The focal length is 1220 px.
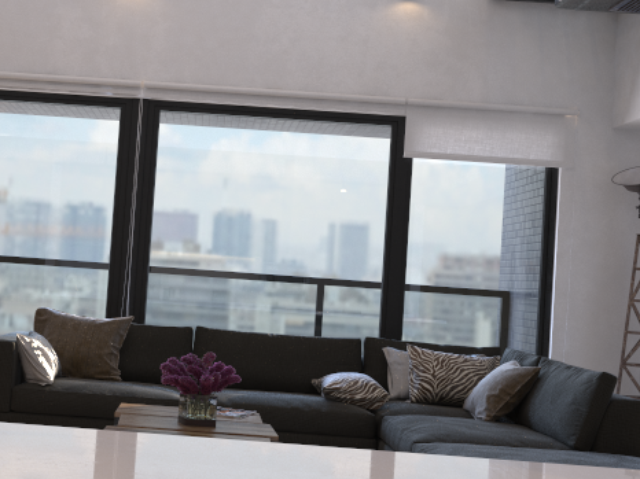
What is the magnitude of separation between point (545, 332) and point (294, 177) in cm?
179

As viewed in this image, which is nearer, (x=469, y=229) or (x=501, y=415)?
(x=501, y=415)

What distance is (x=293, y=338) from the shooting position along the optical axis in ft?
23.0

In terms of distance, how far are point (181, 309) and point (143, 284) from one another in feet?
0.92

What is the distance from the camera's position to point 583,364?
760 centimetres

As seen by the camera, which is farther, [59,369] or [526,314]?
[526,314]

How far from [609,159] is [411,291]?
144cm

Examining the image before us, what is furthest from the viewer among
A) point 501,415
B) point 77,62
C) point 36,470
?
point 77,62

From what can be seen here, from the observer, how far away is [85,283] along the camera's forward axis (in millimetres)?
7418

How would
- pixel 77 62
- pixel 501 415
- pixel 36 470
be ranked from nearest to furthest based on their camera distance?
pixel 36 470
pixel 501 415
pixel 77 62

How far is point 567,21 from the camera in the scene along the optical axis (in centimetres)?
766

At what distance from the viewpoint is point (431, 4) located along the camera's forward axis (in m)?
7.59

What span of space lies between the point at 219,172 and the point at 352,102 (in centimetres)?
92

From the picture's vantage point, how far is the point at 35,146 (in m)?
7.42

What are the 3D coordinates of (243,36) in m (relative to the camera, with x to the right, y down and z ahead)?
(-0.47, -1.25, 7.48)

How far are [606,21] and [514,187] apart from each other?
1.16 m

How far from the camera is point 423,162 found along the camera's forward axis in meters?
7.64

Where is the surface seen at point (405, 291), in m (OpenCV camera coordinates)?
(0.52, 0.32, 7.60)

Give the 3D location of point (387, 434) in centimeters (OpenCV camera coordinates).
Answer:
(32, 93, 594)

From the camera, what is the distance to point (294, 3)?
751 cm

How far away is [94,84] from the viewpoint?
24.2ft

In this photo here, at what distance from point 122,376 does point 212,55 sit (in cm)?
207

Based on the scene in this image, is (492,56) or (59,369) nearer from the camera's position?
(59,369)
